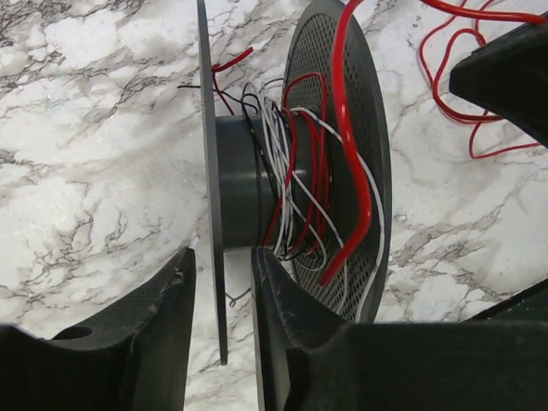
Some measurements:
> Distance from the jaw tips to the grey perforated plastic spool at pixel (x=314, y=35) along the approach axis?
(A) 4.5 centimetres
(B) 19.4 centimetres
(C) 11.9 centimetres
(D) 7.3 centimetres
(C)
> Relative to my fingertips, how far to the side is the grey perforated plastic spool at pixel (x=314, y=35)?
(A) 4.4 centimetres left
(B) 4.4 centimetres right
(B)
